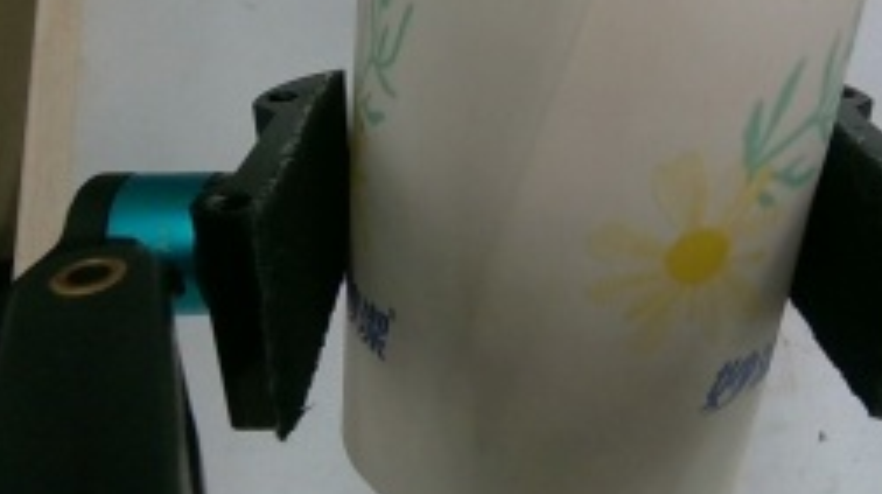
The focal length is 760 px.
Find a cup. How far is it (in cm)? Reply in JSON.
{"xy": [558, 12], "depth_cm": 6.0}
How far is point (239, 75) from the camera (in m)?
0.212
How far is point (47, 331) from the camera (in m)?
0.058
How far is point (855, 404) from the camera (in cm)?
21.4
